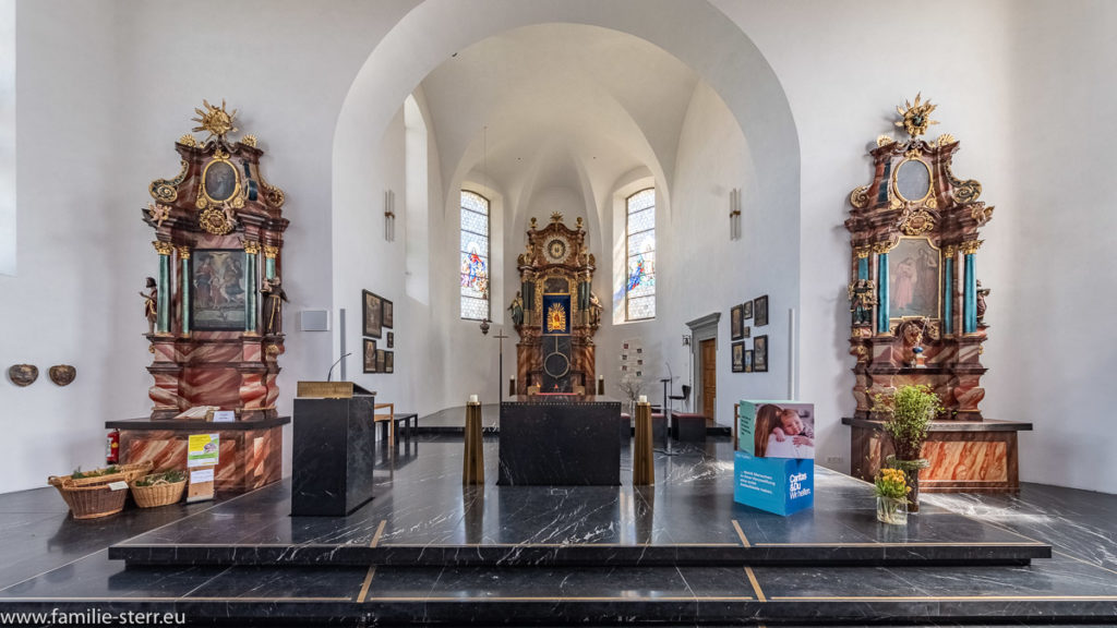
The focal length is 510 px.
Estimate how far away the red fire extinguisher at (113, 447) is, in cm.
530.1
